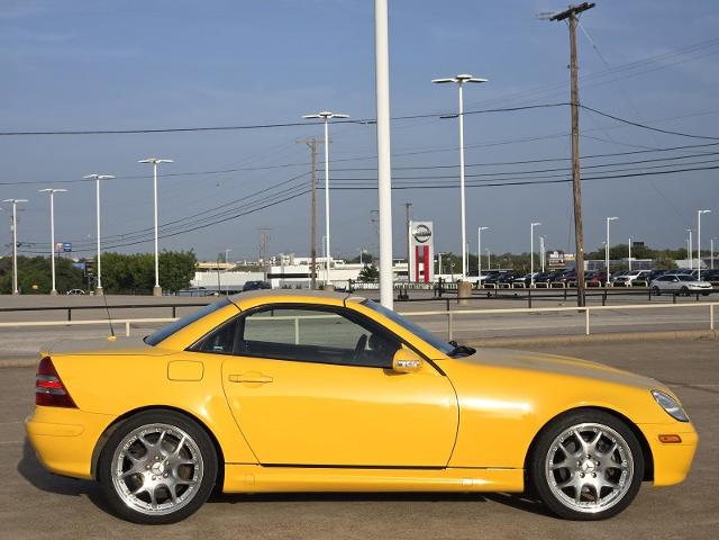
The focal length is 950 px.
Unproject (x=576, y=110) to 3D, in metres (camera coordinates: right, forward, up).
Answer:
(9.20, 40.22, 6.73)

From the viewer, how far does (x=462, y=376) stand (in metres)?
6.05

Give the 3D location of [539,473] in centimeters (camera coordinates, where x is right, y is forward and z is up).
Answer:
(113, 597, -127)

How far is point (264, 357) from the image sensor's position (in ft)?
20.1

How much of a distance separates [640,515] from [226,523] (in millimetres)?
2668

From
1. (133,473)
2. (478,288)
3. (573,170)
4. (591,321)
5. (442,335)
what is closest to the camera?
(133,473)

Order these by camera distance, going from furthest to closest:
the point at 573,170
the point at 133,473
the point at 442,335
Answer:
the point at 573,170 → the point at 442,335 → the point at 133,473

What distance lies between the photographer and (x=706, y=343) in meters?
19.9

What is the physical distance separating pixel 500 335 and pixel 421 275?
25631mm

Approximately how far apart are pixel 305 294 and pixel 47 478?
8.37 feet

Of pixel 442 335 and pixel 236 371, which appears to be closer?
pixel 236 371

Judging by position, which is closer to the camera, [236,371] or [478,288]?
[236,371]

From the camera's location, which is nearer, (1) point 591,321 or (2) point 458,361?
(2) point 458,361

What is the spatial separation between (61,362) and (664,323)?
2536cm

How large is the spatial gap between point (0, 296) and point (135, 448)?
71111 mm

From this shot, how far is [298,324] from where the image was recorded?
275 inches

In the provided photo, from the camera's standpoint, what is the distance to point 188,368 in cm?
599

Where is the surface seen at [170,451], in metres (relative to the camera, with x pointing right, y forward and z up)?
(-1.18, 5.91, -1.13)

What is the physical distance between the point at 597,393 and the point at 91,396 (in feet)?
10.5

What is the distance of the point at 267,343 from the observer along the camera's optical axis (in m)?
6.30

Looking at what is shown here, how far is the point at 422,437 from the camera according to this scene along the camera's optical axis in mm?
5934

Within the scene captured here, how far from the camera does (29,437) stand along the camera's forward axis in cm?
603

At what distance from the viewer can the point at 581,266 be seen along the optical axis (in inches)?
1571
